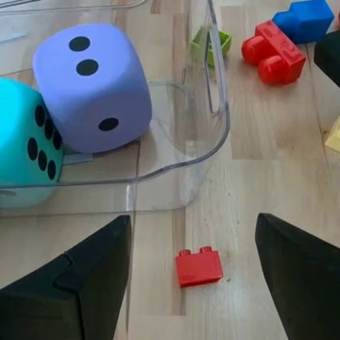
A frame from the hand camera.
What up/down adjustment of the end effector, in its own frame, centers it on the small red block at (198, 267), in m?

About 0.08 m down.

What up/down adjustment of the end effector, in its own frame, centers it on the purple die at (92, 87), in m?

About 0.04 m up.

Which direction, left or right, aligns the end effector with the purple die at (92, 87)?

Confirmed: left.

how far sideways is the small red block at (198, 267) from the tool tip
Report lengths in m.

Probably 0.01 m right.

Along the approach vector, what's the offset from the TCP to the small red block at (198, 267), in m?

Looks like 0.08 m.

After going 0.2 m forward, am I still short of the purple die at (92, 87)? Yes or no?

no

